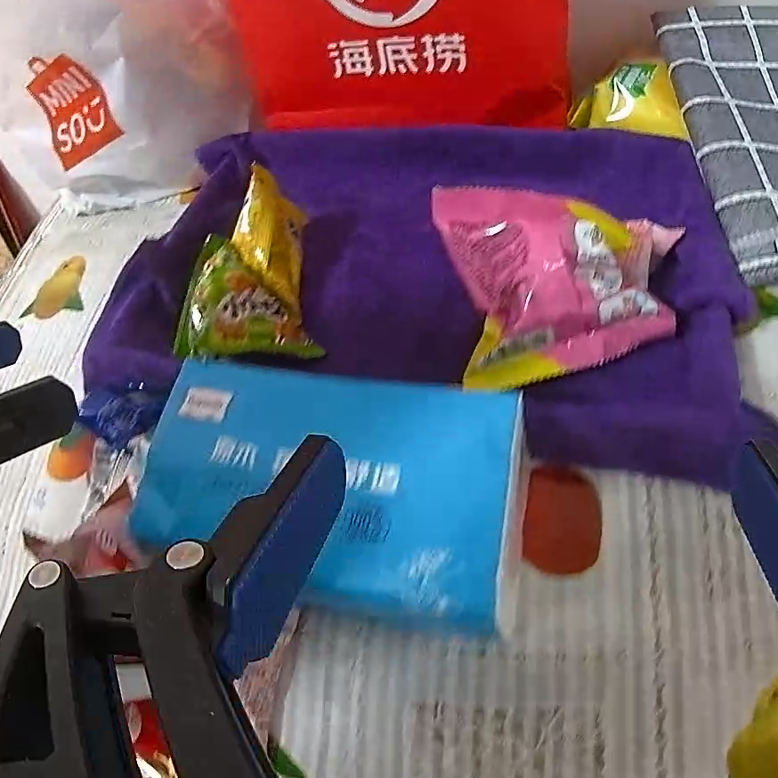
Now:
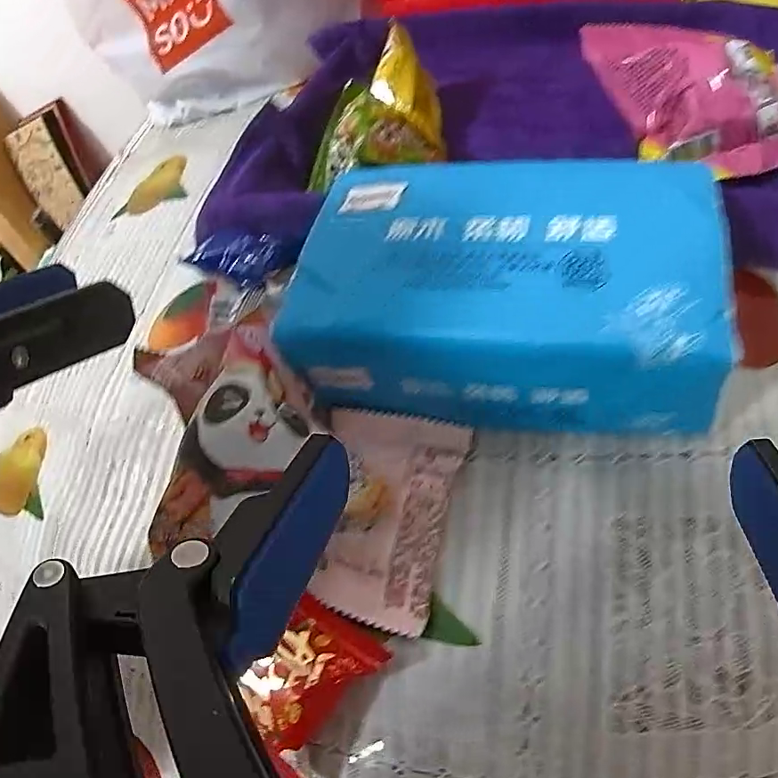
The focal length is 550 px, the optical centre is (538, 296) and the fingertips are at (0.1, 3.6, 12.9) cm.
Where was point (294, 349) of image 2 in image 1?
[146, 544]
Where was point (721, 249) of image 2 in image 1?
[508, 497]
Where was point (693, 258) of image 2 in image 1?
[469, 516]
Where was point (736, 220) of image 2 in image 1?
[550, 436]
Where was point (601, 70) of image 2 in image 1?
[449, 240]
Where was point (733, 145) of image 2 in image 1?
[570, 336]
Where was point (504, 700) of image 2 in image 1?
out of view
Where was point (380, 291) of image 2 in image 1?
[207, 513]
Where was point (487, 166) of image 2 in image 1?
[308, 380]
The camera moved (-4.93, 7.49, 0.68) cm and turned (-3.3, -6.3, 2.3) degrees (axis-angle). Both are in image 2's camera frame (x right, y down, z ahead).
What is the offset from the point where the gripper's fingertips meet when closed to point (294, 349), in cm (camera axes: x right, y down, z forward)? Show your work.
Match in image 1: (146, 544)
Lens distortion: too large to triangulate
Depth: about 17.6 cm
Right of the camera: about -8.4 cm
Down from the camera: about 1.8 cm
Offset = (right, down, depth) - fingertips = (-8.4, 1.8, 17.6) - (0.1, 3.6, 12.9) = (-8.5, -1.8, 4.7) cm
If I closed now, would that point be between the fingertips? no
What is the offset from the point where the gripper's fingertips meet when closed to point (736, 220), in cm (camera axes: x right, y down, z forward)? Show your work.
Match in image 1: (550, 436)
Lens distortion: small
Corrected for the turn = (550, 436) rotated by (3.3, 6.3, -2.3) degrees = (615, 402)
Shift in y = 402 - 220 = 182 px
Pixels from centre = 402 - 296 = 106 px
Depth = (focal length * move down - pixels from centre * move ahead) / shift = (550 * 7.49 - 106 * 0.68) / 182 = (4119.5 - 72.08) / 182 = 4047.42 / 182 = 22.2 cm
Right of the camera: about 8.5 cm
Down from the camera: about -3.3 cm
Offset = (right, down, depth) - fingertips = (8.5, -3.3, 22.2) - (0.1, 3.6, 12.9) = (8.4, -6.9, 9.3) cm
If I closed now, would that point be between the fingertips? no
